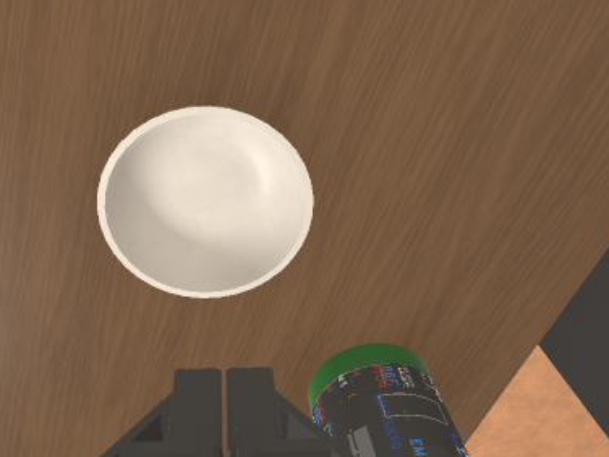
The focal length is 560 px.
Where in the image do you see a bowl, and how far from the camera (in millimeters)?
(204, 201), 247 millimeters

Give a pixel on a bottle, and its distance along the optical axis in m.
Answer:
(410, 443), 0.254 m

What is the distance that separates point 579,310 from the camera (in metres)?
0.73

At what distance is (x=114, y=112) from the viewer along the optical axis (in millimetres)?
225

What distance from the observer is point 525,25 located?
23.6cm

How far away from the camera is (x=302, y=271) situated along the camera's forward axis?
0.28m

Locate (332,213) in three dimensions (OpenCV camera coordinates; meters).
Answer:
(0.012, -0.007, 0.265)

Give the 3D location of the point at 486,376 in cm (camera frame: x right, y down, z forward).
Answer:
(10.0, 8.3, 33.3)

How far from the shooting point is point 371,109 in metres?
0.24

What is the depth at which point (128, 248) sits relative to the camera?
23.2 centimetres

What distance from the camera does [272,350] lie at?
30.2 centimetres

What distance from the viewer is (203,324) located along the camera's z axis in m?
0.29

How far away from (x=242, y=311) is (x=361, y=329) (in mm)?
64

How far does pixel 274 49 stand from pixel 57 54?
8.5cm
